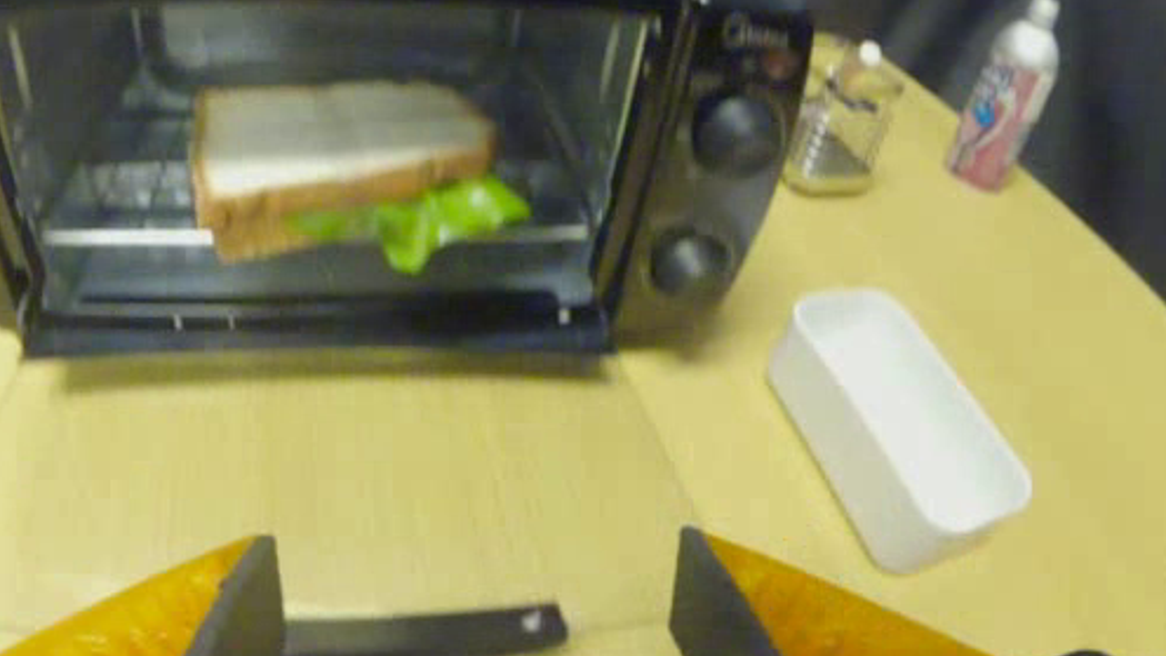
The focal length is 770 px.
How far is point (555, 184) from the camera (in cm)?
34.9
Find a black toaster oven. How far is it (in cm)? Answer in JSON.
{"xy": [494, 1], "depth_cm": 24.1}
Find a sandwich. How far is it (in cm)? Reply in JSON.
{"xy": [346, 161], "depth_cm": 28.0}
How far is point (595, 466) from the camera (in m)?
0.30
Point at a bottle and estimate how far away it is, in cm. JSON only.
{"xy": [1016, 83], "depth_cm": 50.7}
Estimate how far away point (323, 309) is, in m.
0.32
